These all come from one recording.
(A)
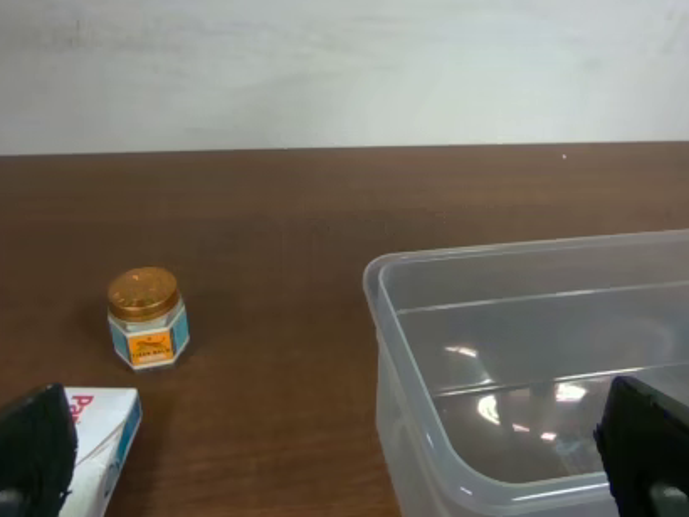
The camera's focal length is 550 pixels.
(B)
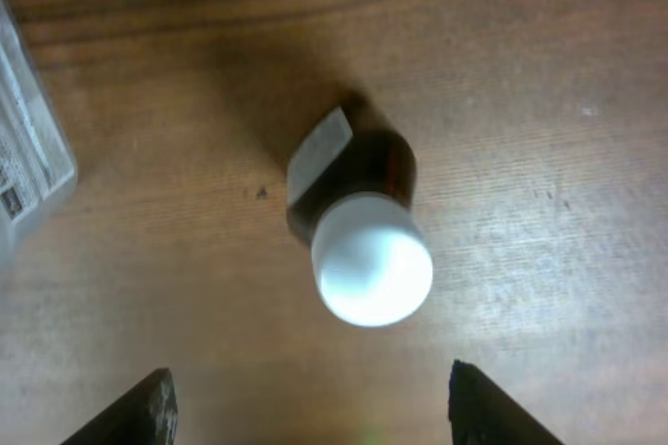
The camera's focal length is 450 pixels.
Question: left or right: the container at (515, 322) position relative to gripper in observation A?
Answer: Right

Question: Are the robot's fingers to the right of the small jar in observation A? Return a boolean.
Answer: True

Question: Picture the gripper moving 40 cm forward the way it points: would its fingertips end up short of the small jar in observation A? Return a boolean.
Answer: False

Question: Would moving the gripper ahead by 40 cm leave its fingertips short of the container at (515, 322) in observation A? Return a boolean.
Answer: False

